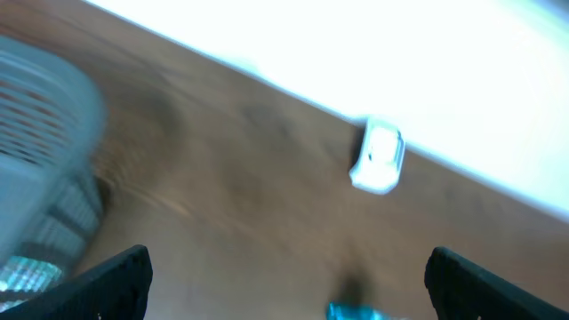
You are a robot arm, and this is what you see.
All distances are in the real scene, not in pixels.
measured distance the spot at pixel x=551, y=170 to the spot at pixel x=300, y=175: 0.605 meters
distant one of the spot at pixel x=190, y=221, the spot at pixel x=551, y=170: The spot at pixel x=551, y=170
viewer distance to the spot at pixel x=250, y=118: 0.608 meters
estimated depth of the spot at pixel x=516, y=113: 0.568 meters
the spot at pixel x=353, y=301 camera distance: 0.520 meters
range to the spot at pixel x=300, y=175: 0.591 meters
